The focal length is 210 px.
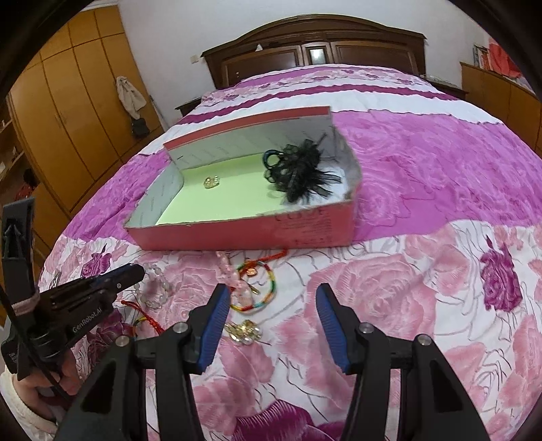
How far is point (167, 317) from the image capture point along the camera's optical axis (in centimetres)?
17.9

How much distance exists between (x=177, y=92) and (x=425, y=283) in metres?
2.540

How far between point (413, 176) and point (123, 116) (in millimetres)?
2422

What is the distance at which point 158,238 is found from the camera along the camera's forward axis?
0.714 feet

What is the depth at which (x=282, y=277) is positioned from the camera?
179mm

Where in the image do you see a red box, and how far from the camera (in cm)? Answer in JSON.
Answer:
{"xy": [244, 233], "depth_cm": 18.5}

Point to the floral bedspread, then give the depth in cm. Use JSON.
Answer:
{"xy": [423, 288], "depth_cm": 13.3}

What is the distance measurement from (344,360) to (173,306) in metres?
0.179

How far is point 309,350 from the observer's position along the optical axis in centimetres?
13.0

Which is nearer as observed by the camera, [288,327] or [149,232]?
[288,327]

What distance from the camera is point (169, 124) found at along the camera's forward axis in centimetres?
203.1

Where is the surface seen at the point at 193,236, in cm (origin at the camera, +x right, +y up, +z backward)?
(-7.8, -0.1, -20.0)

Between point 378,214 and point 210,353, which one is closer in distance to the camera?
point 210,353

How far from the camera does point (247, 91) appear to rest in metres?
1.079

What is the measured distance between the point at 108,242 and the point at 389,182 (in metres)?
0.451

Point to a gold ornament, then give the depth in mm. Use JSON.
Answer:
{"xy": [212, 181], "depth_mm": 307}

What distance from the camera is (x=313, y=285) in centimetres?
16.6

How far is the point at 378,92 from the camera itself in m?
0.575

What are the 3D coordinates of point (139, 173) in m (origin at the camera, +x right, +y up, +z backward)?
(-0.383, 0.179, -0.493)

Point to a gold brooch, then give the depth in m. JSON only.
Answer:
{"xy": [244, 332], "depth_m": 0.154}

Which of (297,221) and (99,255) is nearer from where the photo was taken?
(297,221)
